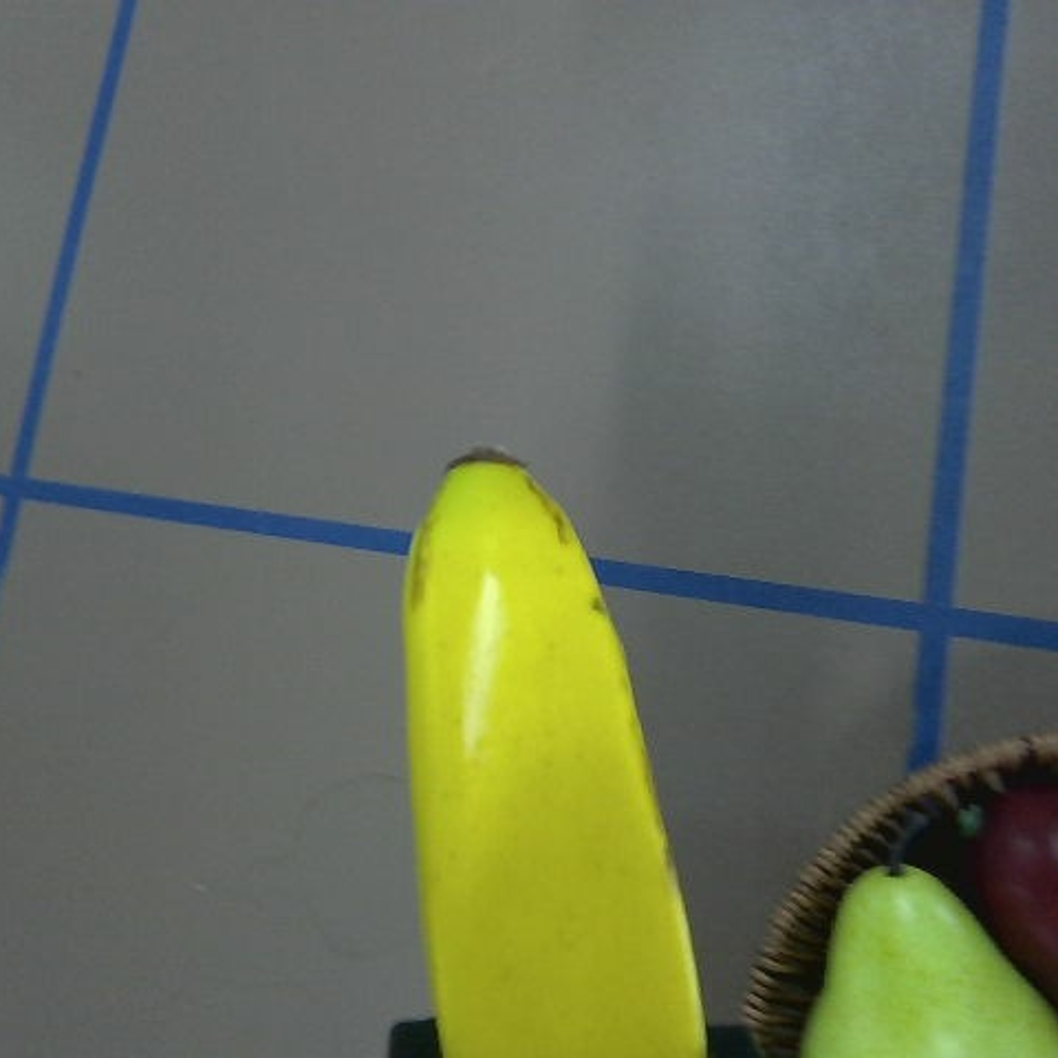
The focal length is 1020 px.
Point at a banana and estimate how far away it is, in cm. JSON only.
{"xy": [558, 942], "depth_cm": 13.9}
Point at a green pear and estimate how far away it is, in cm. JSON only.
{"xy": [920, 986], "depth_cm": 28.9}
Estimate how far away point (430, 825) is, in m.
0.150
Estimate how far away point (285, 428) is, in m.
0.452
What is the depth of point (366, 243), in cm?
45.5
